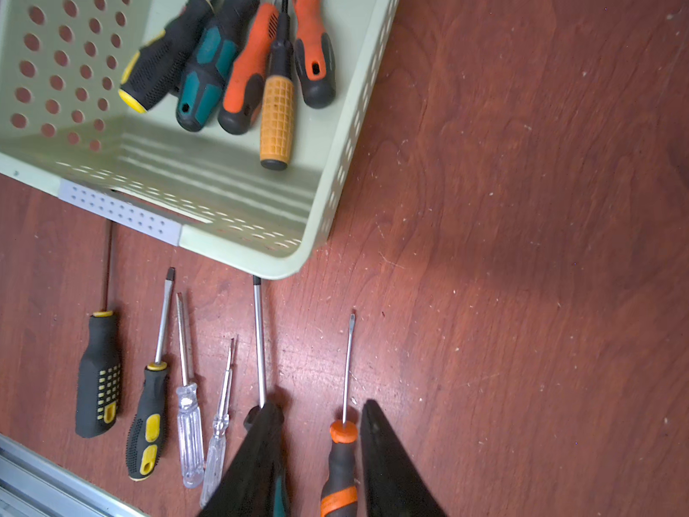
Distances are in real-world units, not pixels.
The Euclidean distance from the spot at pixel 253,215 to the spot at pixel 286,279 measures 5.2 cm.
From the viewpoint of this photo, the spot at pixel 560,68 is 18.6 cm away.
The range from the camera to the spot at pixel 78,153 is 20.2 cm.
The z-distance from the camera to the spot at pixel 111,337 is 23.4 cm.
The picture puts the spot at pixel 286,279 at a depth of 21.7 cm.
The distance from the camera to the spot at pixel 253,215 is 21.5 cm.
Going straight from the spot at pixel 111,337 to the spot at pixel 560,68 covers 37.6 cm.
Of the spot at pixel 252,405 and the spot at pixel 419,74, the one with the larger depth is the spot at pixel 252,405.
